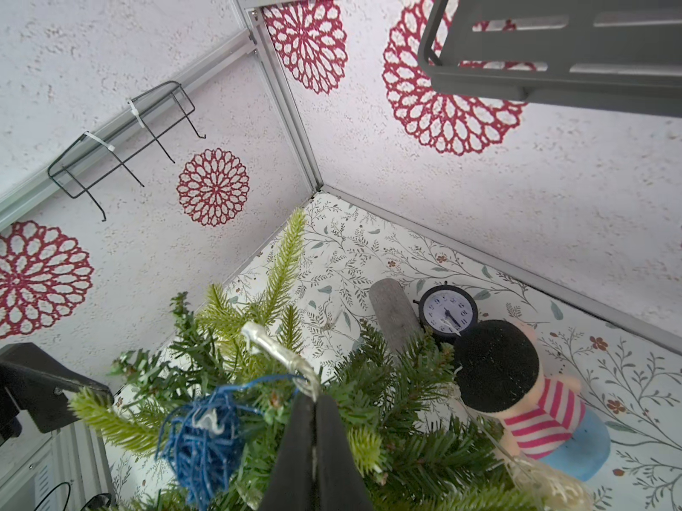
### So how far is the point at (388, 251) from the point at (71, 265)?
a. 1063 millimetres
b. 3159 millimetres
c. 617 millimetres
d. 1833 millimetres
c

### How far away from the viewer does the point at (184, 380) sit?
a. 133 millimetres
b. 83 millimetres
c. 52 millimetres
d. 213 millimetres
a

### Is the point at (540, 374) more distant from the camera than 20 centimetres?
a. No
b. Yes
b

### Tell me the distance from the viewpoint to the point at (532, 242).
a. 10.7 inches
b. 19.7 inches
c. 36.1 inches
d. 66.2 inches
b

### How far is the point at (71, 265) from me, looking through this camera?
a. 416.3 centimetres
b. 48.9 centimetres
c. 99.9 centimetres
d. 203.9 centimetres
b

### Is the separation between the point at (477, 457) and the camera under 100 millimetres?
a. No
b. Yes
a

